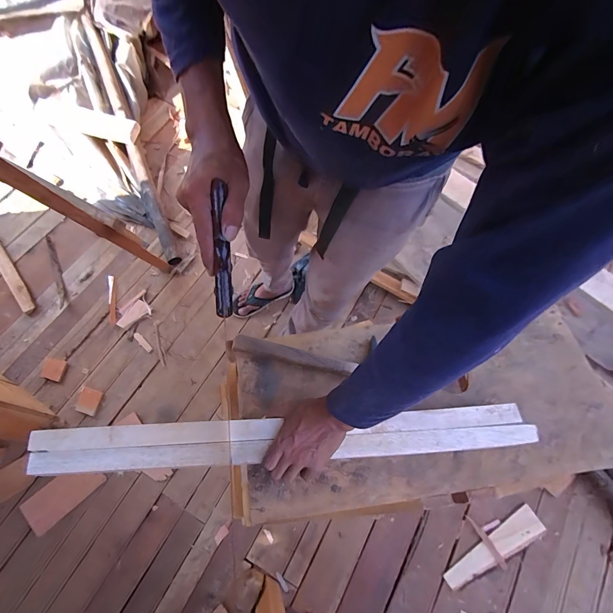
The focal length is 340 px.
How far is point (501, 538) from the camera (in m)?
1.028
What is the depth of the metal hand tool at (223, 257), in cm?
36.0
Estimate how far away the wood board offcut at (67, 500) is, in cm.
105.3
